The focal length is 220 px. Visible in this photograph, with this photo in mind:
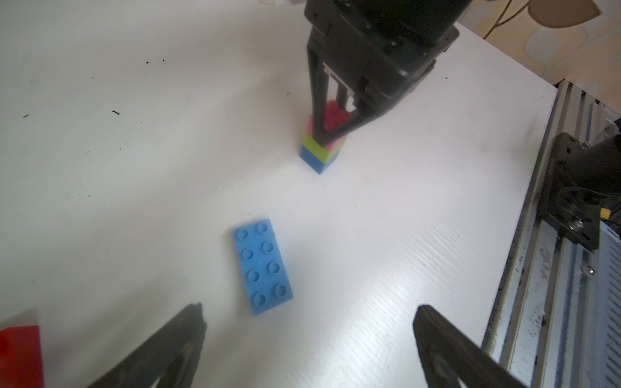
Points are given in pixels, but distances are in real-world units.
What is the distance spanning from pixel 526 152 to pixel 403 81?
0.353 m

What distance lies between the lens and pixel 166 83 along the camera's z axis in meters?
0.248

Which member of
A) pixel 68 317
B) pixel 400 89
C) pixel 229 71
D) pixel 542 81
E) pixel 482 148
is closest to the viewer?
pixel 400 89

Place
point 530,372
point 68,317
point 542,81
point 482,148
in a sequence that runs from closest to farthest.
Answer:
point 68,317, point 530,372, point 482,148, point 542,81

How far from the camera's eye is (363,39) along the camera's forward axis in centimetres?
10.9

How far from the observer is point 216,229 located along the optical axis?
0.631 ft

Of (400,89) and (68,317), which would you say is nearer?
(400,89)

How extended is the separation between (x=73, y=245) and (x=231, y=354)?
14.4cm

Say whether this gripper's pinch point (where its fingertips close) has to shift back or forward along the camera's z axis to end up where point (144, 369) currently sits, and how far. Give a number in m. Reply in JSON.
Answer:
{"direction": "back", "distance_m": 0.033}

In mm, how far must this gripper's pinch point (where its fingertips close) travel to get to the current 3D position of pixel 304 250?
105

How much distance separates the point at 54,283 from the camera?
0.155 m

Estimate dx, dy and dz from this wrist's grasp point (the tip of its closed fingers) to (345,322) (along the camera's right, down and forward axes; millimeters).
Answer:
(31, 51, 86)

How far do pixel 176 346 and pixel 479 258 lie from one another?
0.278 metres

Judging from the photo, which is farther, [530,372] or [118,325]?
[530,372]

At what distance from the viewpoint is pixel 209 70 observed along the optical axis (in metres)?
0.270

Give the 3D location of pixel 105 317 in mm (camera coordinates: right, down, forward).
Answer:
(-144, 82, 153)

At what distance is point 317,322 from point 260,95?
24.1 centimetres

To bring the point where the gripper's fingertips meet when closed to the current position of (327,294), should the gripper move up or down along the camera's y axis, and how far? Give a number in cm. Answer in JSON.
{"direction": "down", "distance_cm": 3.2}

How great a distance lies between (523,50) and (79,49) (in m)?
0.783

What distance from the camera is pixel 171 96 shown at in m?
0.242

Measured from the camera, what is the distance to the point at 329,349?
0.171 metres

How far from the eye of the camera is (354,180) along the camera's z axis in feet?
0.798

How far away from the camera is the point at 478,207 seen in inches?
10.36

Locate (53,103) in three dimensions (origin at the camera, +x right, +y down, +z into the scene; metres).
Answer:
(-0.250, -0.081, 0.211)

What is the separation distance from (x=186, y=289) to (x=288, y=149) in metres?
0.155

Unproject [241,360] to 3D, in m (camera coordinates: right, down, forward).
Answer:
(-0.049, 0.114, 0.158)

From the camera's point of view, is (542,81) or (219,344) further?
(542,81)
